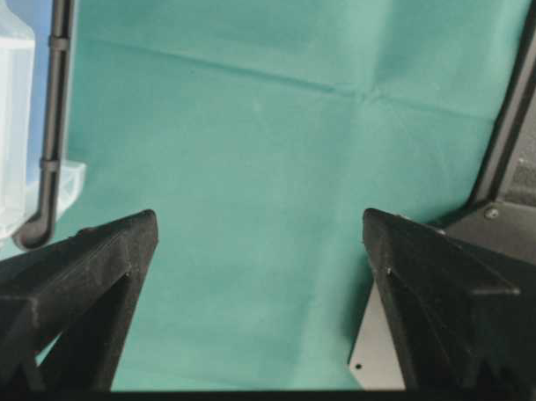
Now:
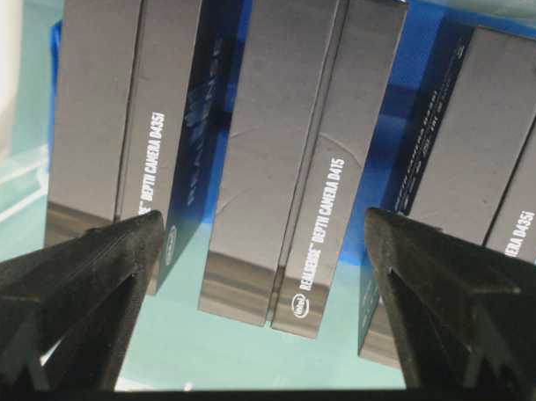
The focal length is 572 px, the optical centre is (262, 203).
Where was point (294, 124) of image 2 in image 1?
out of view
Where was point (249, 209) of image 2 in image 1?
out of view
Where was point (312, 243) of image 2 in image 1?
out of view
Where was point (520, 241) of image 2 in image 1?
out of view
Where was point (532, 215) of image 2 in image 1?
out of view
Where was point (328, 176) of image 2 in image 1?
out of view
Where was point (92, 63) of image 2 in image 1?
out of view
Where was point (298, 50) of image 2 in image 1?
out of view
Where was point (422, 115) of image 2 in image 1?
out of view
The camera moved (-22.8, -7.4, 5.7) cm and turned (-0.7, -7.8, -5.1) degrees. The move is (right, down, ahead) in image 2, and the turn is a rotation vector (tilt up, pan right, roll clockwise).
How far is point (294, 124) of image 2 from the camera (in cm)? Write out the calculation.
Match in image 1: out of view, so can't triangulate
Depth ≈ 21.7 cm
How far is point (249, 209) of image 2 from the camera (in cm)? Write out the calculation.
Match in image 1: out of view, so can't triangulate
Depth ≈ 23.3 cm
